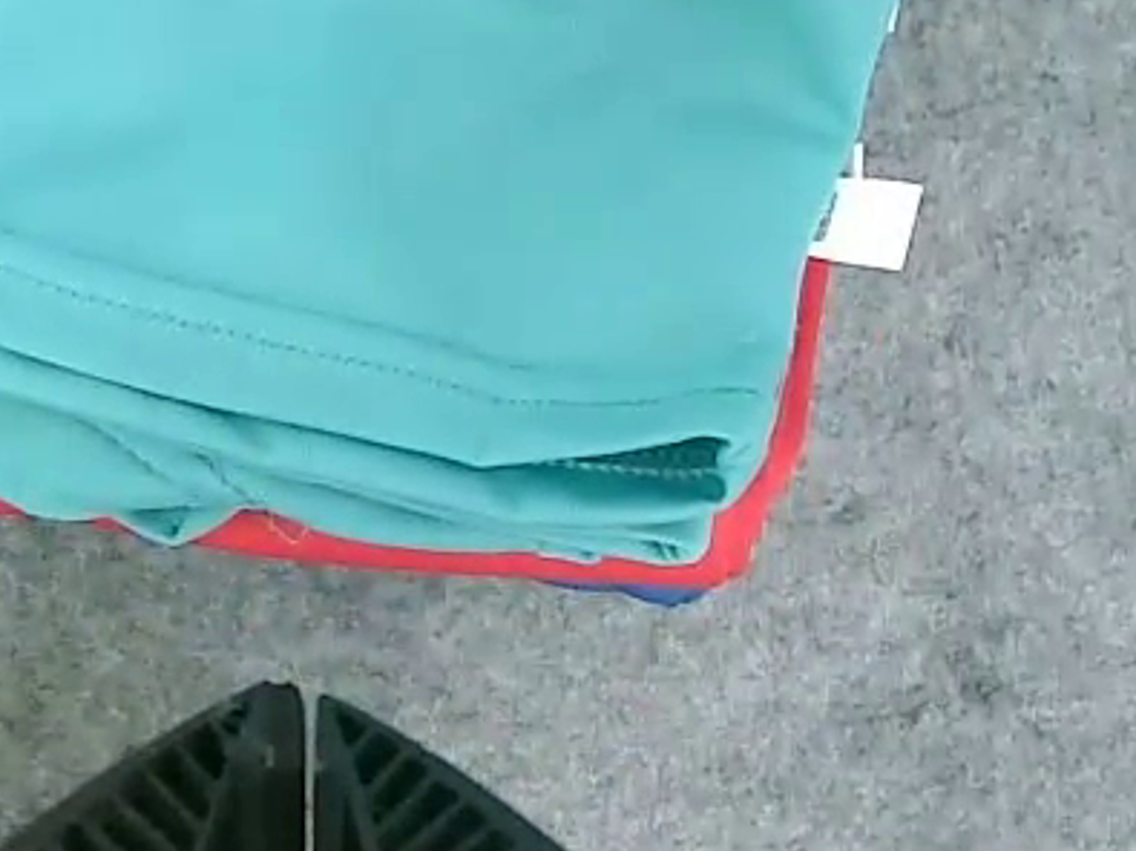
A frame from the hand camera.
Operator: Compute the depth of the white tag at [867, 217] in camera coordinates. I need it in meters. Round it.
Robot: Somewhere near 0.19m.
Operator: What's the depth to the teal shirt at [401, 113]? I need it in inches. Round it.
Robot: 8in.
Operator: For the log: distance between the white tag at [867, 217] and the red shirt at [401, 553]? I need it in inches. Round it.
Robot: roughly 4in
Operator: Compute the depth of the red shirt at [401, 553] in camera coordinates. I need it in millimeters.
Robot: I'd say 229mm.
